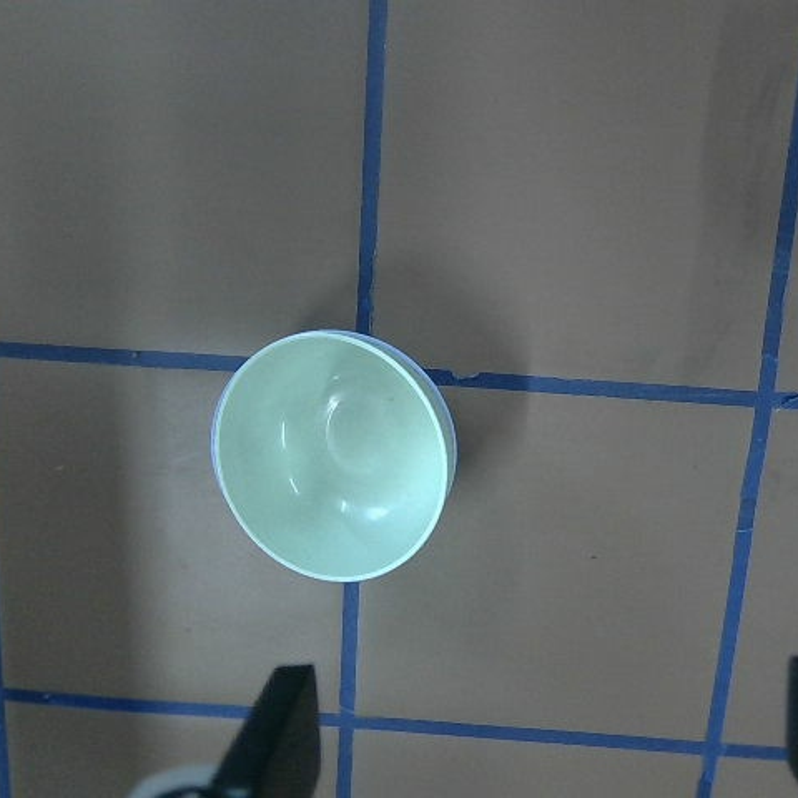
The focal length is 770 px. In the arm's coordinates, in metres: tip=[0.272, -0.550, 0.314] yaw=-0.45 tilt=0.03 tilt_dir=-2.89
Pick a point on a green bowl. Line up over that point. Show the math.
Green bowl: at (333, 444)
Where the gripper would land: (524, 424)
Gap right in the image: about -0.117 m
Gap up in the image: about -0.009 m
Image right, in the arm's axes = (cos(yaw), sin(yaw)) = (cos(-0.45), sin(-0.45)) = (0.900, -0.435)
Image up, in the arm's axes = (-sin(yaw), cos(yaw)) = (0.435, 0.900)
Move = gap right * image right + gap up * image up = -0.117 * (0.900, -0.435) + (-0.009) * (0.435, 0.900) = (-0.109, 0.043) m
Goal = tip + move = (0.272, -0.550) + (-0.109, 0.043) = (0.163, -0.507) m
Distance to move = sqrt((-0.109)^2 + 0.043^2) = 0.117 m
Lined up to begin with (within 0.02 m)? 0.117 >= 0.02, so no
